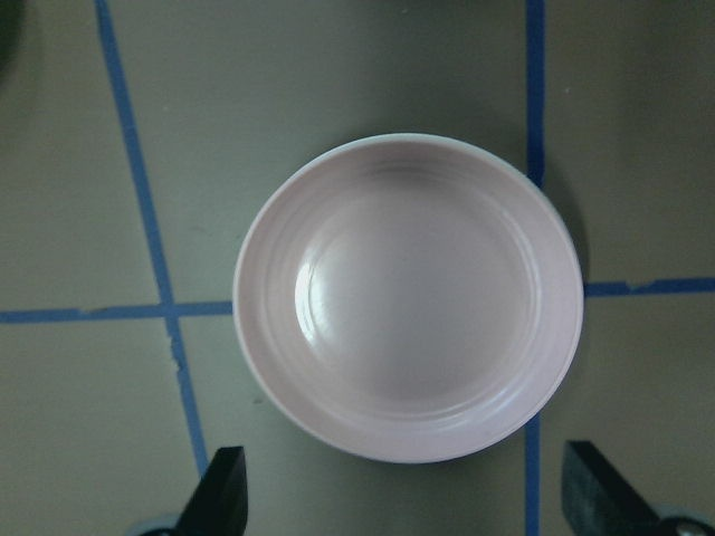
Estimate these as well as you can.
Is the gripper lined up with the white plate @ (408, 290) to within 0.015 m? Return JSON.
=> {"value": false}
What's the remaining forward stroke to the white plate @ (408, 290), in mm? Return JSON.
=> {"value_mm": 173}
